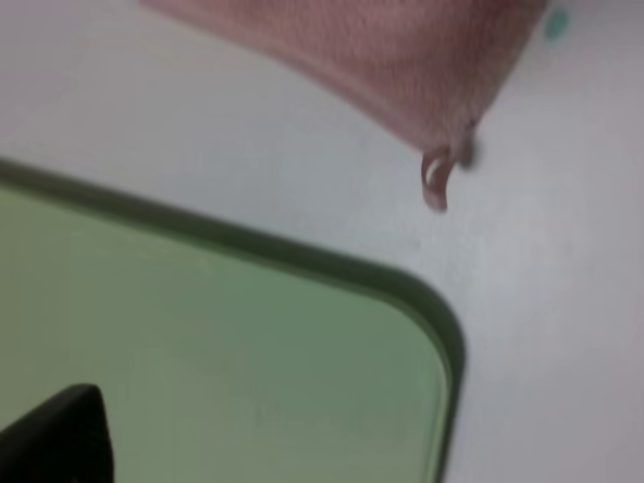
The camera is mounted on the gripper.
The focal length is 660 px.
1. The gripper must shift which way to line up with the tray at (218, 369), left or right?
left
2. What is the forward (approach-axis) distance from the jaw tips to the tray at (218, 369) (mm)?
168
